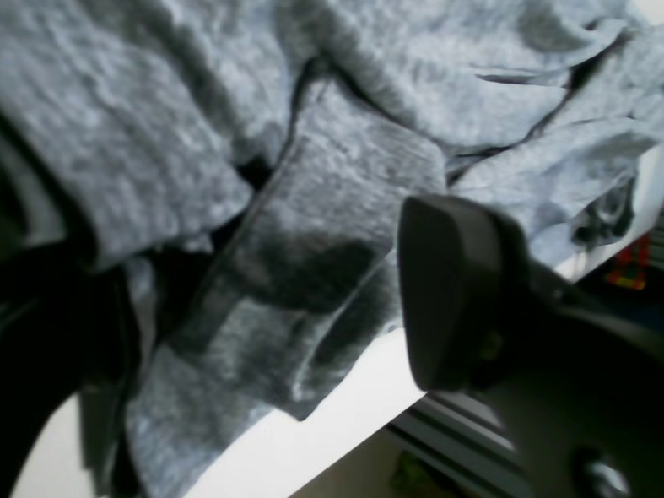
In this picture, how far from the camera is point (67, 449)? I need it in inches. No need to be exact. about 4 inches
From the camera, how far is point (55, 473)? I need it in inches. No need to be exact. about 4 inches
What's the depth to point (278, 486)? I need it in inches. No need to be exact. about 8 inches
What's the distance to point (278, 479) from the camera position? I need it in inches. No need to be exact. about 8 inches
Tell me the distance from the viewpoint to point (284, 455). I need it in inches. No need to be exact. about 8 inches
